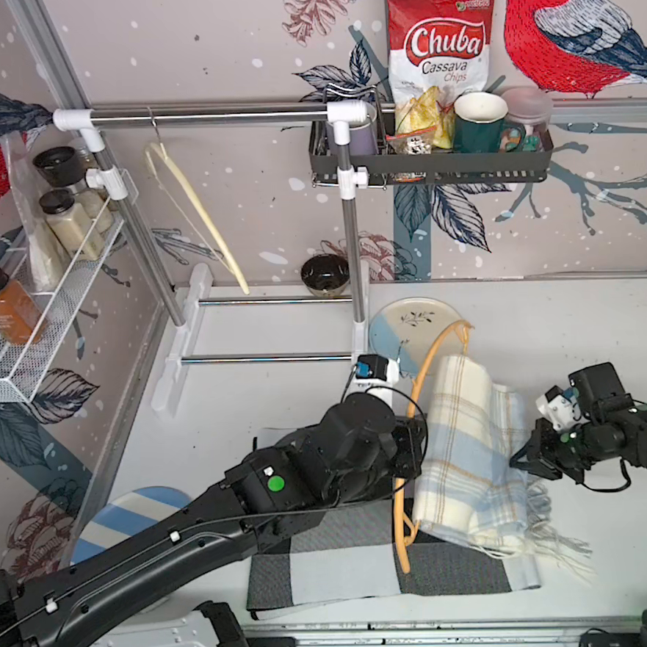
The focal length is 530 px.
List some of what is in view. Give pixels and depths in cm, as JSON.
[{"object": "dark green mug", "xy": [483, 123], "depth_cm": 82.1}, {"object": "clear plastic bag", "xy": [50, 270], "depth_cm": 72.4}, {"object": "purple cup", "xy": [364, 139], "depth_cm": 83.3}, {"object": "pink lidded jar", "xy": [530, 107], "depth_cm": 85.8}, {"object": "small snack packet", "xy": [411, 142], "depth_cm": 85.9}, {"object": "red Chuba chips bag", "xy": [439, 42], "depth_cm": 79.8}]
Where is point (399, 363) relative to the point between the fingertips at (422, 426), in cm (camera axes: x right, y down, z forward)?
-3.2, -8.9, -6.3
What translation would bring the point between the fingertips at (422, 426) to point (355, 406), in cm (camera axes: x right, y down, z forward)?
-7.7, -5.6, -19.2
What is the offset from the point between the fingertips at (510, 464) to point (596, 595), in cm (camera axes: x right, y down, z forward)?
11.9, 18.5, -5.4
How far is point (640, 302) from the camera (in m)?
1.201
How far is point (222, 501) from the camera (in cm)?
48.4
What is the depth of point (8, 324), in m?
0.688
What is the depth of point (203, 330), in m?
1.156
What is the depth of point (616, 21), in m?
0.873
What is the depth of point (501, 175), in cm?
91.2
